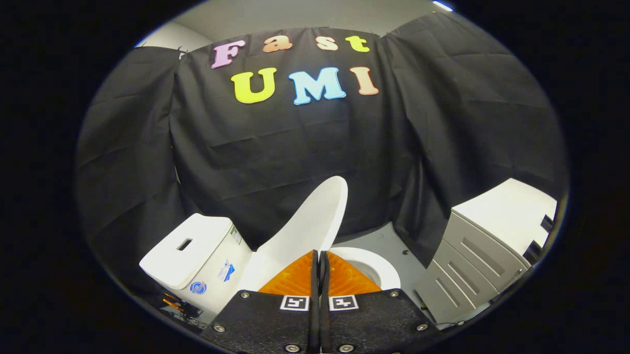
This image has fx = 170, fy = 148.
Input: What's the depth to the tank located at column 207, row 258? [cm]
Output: 31.8
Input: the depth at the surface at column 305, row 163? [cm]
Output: 113.9
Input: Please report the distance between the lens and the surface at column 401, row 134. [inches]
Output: 44.2
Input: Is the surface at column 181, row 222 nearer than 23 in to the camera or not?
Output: No
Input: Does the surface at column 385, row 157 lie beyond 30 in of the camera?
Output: Yes
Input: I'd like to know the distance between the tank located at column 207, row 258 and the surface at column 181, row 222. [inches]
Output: 31.7
